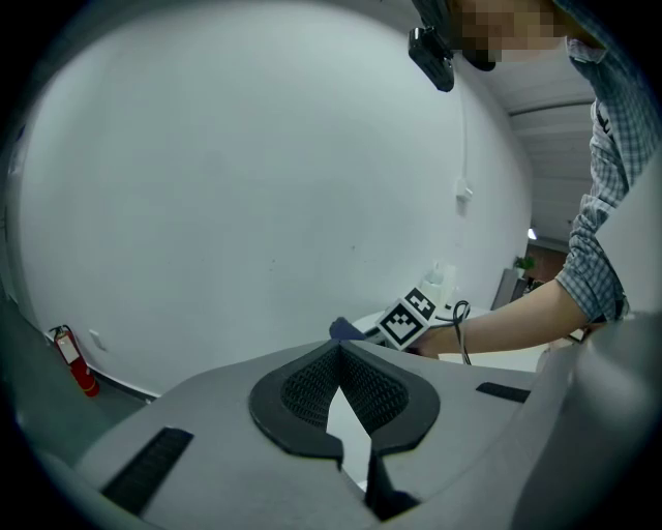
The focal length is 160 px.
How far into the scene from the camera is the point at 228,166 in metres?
0.33

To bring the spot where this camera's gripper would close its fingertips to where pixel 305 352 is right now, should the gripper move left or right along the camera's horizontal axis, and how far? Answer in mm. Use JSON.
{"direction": "left", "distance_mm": 26}

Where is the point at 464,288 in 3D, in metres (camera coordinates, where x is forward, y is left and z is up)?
(0.772, -0.783, -0.138)

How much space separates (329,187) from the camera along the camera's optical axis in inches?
16.92

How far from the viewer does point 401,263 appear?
57.4 cm

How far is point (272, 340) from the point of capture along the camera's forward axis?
0.49 metres

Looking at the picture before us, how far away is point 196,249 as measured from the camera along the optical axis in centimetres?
35.7

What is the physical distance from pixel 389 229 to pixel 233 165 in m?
0.52

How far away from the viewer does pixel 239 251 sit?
398 mm

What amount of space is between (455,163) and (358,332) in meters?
0.83

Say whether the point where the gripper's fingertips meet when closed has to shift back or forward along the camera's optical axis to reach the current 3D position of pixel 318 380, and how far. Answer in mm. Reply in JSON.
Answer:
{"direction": "back", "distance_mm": 29}

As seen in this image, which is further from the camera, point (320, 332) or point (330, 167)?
point (320, 332)

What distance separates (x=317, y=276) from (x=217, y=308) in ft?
1.09

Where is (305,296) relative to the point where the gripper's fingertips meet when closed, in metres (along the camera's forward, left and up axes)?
(0.379, 0.098, -0.047)

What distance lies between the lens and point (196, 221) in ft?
1.11

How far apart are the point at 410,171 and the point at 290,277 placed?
1.838ft

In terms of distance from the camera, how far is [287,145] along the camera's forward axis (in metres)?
0.36

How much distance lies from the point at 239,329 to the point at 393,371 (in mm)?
534

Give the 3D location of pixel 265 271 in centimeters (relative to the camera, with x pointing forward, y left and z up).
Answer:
(43.4, 20.0, -1.9)

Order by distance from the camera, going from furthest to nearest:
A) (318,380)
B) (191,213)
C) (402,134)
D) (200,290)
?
1. (402,134)
2. (200,290)
3. (191,213)
4. (318,380)

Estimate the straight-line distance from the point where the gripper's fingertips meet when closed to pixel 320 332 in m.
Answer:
0.47

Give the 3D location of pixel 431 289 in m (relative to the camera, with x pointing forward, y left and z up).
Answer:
(0.567, -0.394, -0.097)

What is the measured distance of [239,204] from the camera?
1.208 ft

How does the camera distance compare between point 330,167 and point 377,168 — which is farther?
point 377,168

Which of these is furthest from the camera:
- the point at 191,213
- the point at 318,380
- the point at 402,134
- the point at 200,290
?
the point at 402,134

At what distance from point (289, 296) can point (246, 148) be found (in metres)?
0.45
